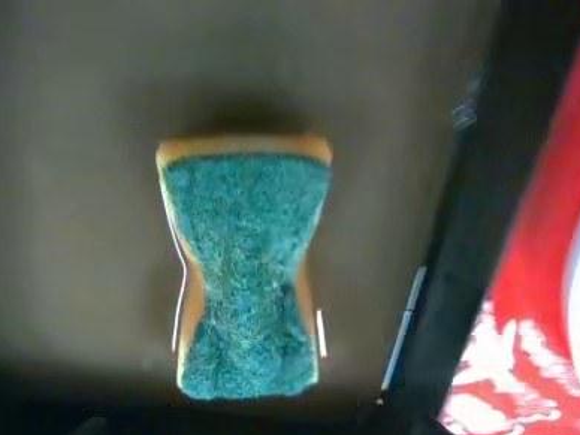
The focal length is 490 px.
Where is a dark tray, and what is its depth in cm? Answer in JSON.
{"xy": [54, 196], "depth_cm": 17.4}
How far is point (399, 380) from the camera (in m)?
0.212
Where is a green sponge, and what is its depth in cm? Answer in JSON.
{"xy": [244, 269], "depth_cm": 16.1}
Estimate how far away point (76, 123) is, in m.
0.164
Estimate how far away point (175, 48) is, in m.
0.156
